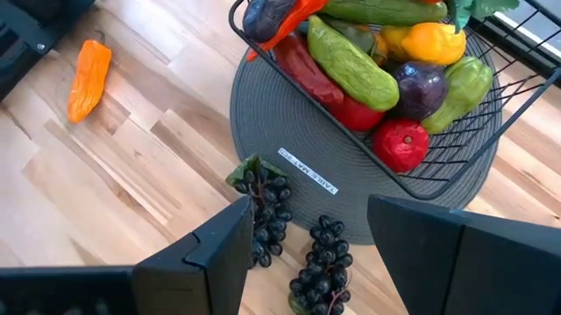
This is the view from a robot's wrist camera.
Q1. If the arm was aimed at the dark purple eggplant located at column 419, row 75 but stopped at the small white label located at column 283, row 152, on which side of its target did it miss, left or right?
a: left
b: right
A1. a

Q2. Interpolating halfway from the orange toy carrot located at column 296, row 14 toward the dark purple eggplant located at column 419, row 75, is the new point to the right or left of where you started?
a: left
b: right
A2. b

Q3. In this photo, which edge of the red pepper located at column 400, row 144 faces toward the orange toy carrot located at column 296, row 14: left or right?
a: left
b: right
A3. a

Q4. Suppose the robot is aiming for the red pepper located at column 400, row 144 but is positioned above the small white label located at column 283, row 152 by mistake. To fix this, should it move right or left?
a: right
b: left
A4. a

